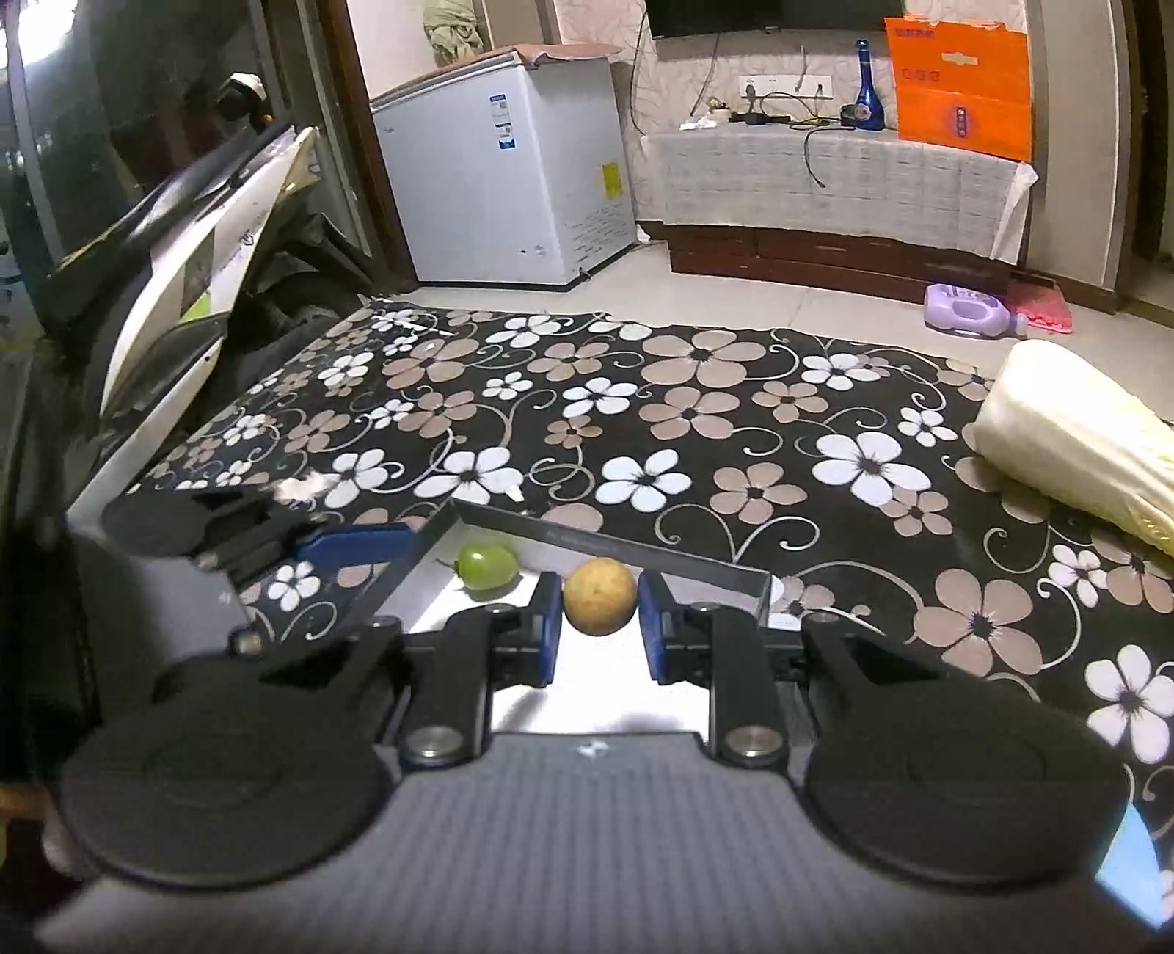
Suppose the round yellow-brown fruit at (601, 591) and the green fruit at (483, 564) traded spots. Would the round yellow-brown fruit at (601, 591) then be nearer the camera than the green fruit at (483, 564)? No.
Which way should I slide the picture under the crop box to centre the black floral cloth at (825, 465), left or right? Left.
